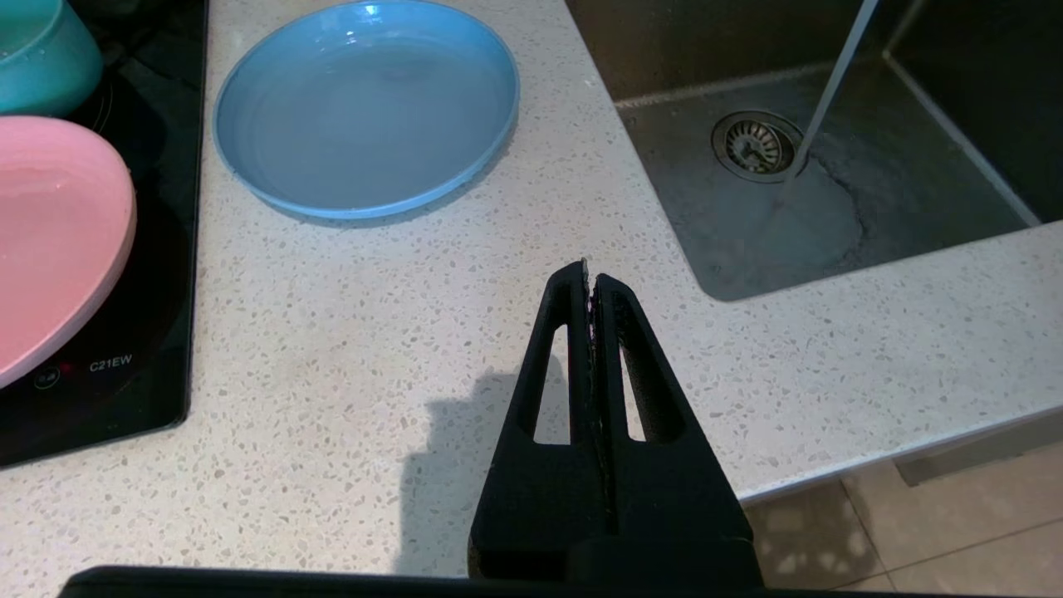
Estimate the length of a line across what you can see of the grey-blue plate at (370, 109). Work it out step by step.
True size ≈ 19.9 cm
Edge pixels: (213, 122), (518, 97)
Size in pixels = √((518 - 213)² + (122 - 97)²) = 306 px
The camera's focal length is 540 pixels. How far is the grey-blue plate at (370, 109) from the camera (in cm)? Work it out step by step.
Distance from the camera = focal length · true size / size in pixels = 540 · 19.9 / 306 = 35.1 cm
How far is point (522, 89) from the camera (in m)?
0.393
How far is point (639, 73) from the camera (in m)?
0.651
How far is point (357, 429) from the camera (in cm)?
28.5
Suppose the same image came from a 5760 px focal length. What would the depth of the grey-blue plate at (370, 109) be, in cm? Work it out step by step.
Distance from the camera = focal length · true size / size in pixels = 5760 · 19.9 / 306 = 374.6 cm
